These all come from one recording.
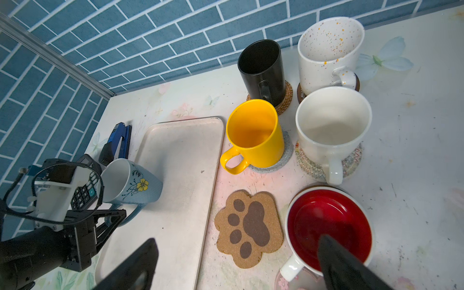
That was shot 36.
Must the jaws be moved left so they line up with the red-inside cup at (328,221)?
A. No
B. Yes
A.
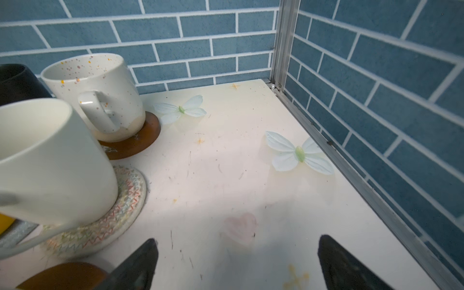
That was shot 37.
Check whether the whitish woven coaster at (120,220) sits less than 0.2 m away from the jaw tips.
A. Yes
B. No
A.
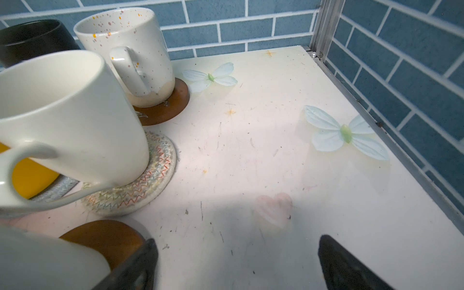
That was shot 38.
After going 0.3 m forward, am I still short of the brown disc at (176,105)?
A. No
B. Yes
A.
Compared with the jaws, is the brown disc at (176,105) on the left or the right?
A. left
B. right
A.
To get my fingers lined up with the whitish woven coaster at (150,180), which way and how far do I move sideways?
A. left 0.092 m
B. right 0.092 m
A.
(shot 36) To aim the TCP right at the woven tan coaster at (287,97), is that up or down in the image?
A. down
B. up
B.
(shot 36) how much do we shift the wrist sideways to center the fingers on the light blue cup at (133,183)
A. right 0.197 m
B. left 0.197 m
B.
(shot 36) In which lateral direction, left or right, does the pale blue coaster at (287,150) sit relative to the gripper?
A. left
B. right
B.
